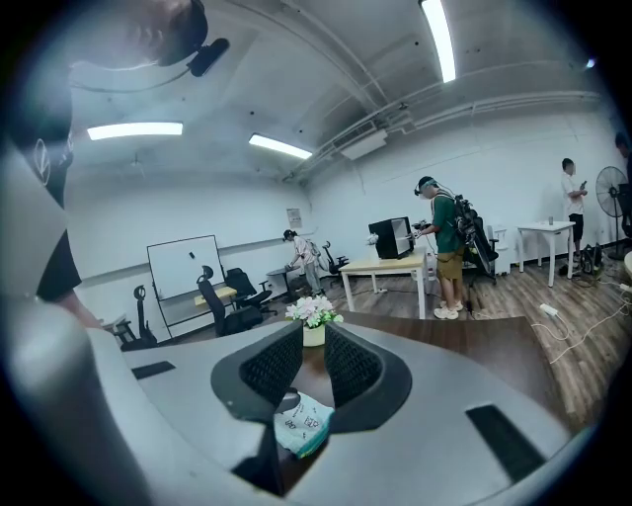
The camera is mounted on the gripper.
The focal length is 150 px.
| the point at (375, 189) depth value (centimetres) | 313 |
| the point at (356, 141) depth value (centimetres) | 253 |
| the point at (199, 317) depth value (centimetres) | 218 |
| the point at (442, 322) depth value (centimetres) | 44 |
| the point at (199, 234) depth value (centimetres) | 243 |
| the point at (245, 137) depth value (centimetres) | 229 |
